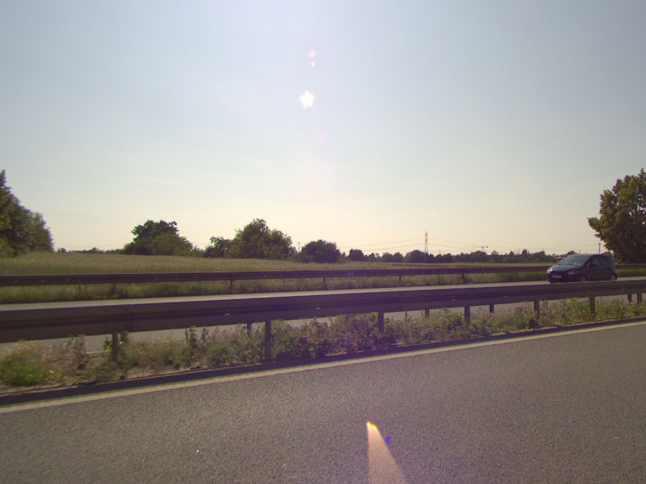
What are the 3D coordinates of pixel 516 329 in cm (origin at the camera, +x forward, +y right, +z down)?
(767, 336, 146)

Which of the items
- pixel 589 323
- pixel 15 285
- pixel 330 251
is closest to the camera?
pixel 589 323

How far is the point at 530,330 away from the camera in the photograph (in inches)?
297

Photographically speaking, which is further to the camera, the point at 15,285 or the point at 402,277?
the point at 402,277

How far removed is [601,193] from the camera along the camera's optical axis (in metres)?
38.5

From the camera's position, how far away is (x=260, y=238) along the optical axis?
171 ft

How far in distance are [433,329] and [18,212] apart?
56.4m

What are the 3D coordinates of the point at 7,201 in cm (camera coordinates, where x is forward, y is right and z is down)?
(3151, -2131, -263)

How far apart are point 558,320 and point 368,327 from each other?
418cm

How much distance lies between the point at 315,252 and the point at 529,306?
35.9 metres

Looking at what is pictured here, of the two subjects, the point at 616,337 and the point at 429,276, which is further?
the point at 429,276

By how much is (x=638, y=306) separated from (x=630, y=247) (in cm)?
3059

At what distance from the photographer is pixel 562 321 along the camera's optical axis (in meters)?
8.71

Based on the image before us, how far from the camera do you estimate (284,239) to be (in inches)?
2240

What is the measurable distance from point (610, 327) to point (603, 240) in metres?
34.5

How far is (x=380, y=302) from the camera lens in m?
7.07

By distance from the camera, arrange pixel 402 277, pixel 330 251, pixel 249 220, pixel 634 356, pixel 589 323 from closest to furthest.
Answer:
pixel 634 356 < pixel 589 323 < pixel 402 277 < pixel 330 251 < pixel 249 220

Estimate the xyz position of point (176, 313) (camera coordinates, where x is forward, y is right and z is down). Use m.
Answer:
(5.69, -1.82, 0.86)

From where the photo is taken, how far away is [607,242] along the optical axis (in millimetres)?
37006

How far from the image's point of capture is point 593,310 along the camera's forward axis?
9716mm

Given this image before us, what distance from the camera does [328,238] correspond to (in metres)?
47.2

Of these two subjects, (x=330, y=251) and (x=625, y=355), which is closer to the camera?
(x=625, y=355)

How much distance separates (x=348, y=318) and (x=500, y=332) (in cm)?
254
